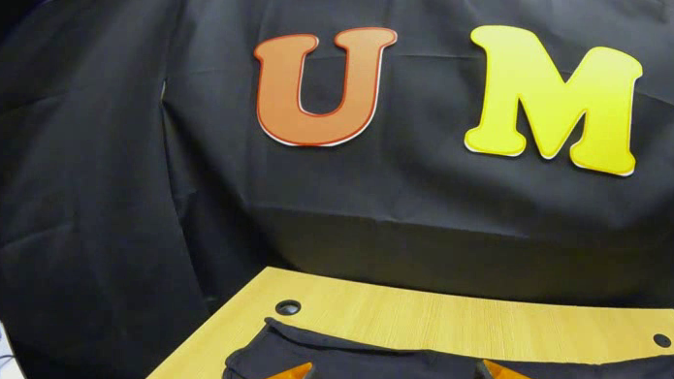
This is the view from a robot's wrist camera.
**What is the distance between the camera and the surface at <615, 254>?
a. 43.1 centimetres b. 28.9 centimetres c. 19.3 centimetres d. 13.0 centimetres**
a

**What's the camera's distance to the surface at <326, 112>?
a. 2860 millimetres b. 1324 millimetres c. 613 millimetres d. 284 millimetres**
c

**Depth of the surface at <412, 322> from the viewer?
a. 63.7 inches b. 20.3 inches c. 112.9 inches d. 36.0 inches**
b

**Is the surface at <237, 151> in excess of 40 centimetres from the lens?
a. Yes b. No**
a

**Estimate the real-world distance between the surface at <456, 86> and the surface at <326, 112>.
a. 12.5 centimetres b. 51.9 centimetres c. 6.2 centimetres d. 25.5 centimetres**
d

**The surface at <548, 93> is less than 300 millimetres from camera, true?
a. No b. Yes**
a

